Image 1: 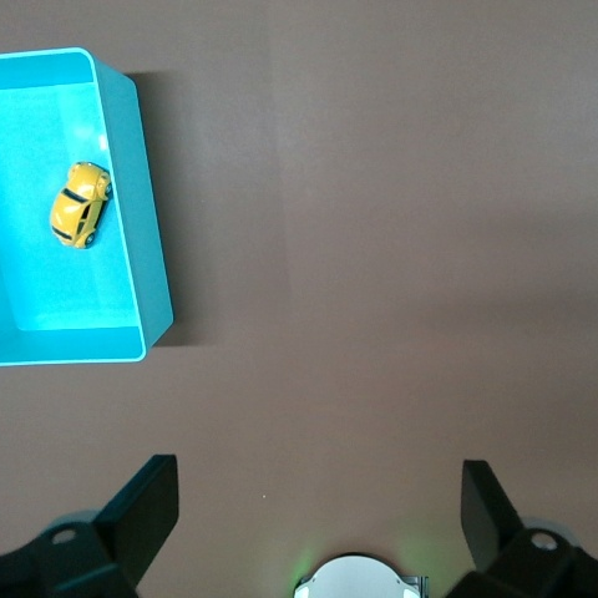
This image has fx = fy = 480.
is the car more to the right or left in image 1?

left

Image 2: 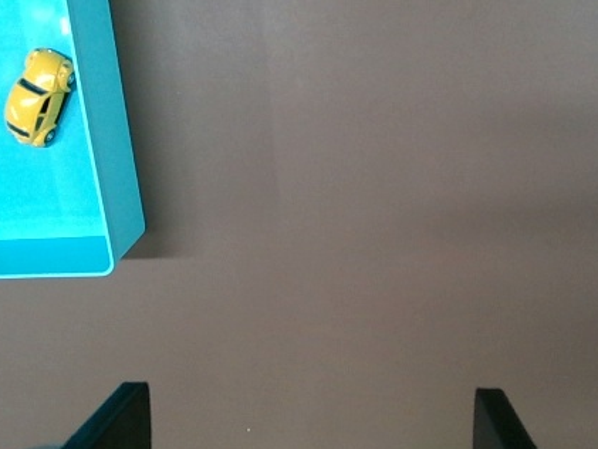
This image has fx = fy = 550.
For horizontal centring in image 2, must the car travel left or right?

right

